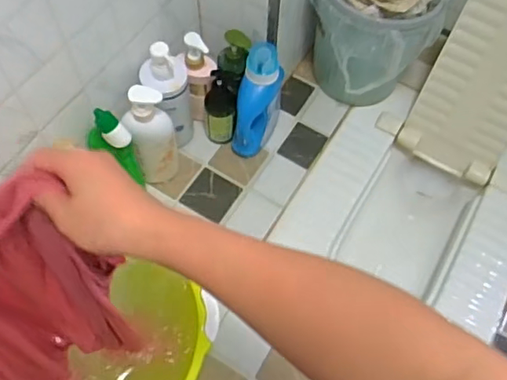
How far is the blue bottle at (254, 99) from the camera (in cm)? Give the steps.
Opposite edges: (267, 42), (250, 158)
Real span ≈ 22.3 cm
Span in the image = √((267 - 250)² + (158 - 42)²) = 117 px
Focal length ≈ 540 px
Distance = focal length × real span / span in the image = 540 × 22.3 / 117 = 102.9 cm
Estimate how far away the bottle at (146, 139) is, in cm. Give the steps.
Opposite edges: (131, 86), (170, 179)
Real span ≈ 18.1 cm
Span in the image = √((170 - 131)² + (179 - 86)²) = 101 px
Distance = focal length × real span / span in the image = 540 × 18.1 / 101 = 96.8 cm
